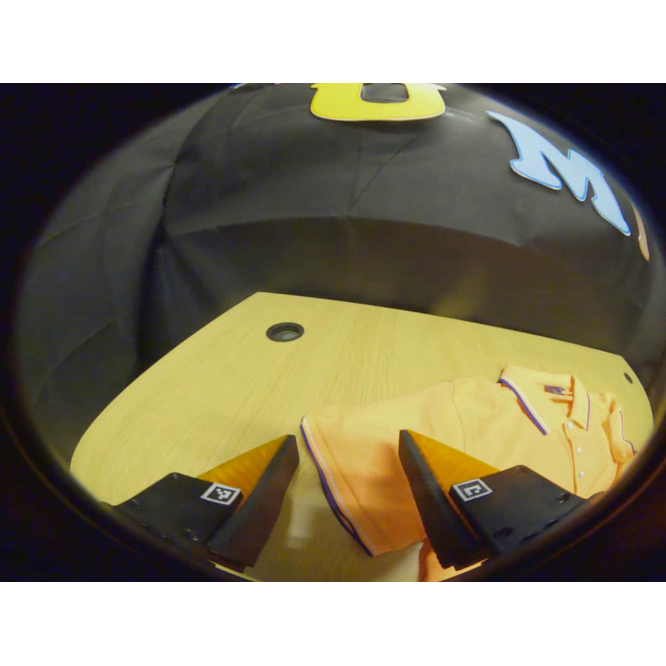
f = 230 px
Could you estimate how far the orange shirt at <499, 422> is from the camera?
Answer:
The z-distance from the camera to the orange shirt at <499, 422> is 6.5 inches.
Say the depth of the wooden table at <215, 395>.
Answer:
The wooden table at <215, 395> lies at roughly 7.7 inches from the camera.
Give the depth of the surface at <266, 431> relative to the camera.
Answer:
The surface at <266, 431> sits 6.4 inches from the camera.
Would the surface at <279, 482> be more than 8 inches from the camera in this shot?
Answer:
No.
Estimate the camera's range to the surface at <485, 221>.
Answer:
The range from the camera to the surface at <485, 221> is 10.7 inches.
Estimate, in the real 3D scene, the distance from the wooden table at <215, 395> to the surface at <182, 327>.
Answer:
distance from the wooden table at <215, 395> to the surface at <182, 327> is roughly 23.6 inches
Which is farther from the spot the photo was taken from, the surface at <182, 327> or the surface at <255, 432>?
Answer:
Checking the surface at <182, 327> against the surface at <255, 432>, the farther from the camera turns out to be the surface at <182, 327>.
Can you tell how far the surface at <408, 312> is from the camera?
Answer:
Along the camera's viewing axis, the surface at <408, 312> is 15.3 inches out.
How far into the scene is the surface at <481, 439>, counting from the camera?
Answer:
The surface at <481, 439> has a depth from the camera of 5.9 inches.
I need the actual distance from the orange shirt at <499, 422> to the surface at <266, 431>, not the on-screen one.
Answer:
Between the orange shirt at <499, 422> and the surface at <266, 431>, the distance is 9.0 inches.
